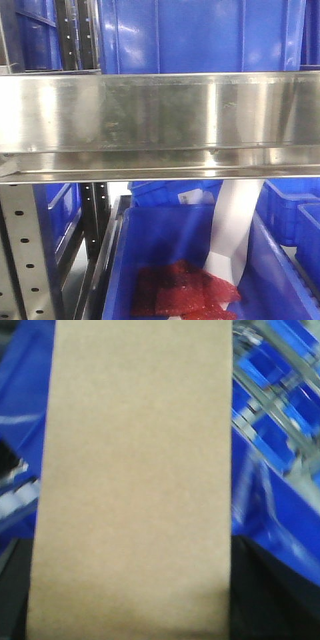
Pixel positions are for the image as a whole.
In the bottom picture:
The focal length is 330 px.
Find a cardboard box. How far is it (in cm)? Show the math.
Pixel: (131, 480)
Edge pixels: (42, 479), (230, 480)
Span in the image = √((230 − 42)² + (480 − 479)²) = 188 px
True span ≈ 5.4 cm
Depth = focal length × true span / span in the image = 330 × 5.4 / 188 = 9.5 cm
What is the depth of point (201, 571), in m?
0.090
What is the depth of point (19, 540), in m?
0.105
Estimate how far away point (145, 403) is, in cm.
9.4
